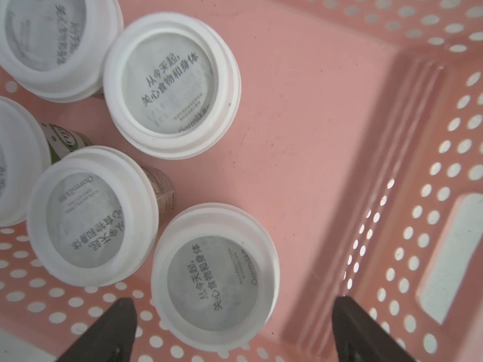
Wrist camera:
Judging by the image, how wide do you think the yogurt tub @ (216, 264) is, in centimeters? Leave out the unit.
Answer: 6.7
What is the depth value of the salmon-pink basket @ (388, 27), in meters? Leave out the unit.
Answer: 0.174
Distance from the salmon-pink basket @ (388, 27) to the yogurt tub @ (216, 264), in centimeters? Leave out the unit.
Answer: 18.6
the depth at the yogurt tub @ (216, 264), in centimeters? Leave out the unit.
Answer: 13.7
